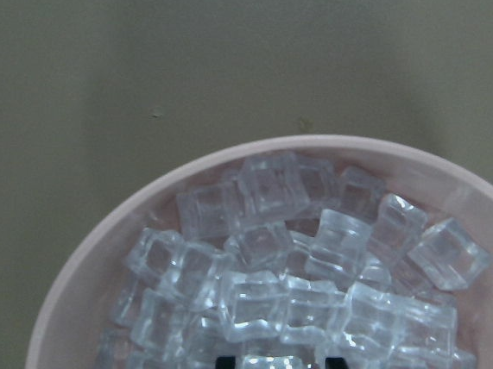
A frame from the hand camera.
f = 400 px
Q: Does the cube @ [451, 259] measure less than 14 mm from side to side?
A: Nope.
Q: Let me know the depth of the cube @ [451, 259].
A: About 0.177 m.
